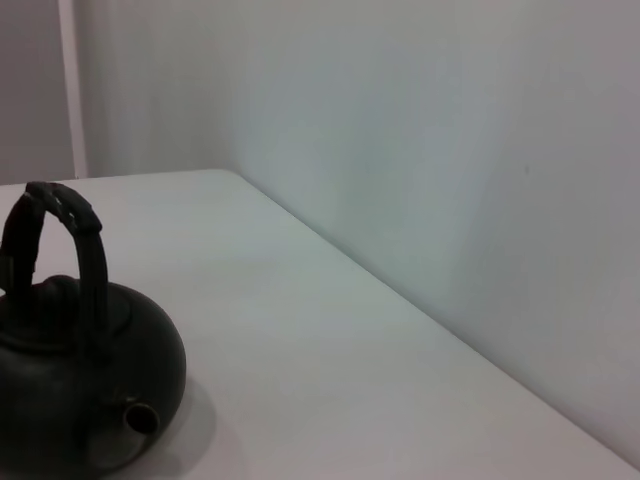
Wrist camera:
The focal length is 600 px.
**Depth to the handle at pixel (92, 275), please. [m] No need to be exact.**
Its depth is about 0.31m.

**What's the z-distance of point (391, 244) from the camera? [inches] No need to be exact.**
Roughly 22in from the viewpoint.

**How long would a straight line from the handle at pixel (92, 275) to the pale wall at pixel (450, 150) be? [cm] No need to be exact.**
Best guess: 28cm.

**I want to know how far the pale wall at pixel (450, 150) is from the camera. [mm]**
469mm or so.

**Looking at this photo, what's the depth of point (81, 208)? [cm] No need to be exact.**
Approximately 30cm.

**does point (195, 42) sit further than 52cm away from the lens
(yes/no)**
yes

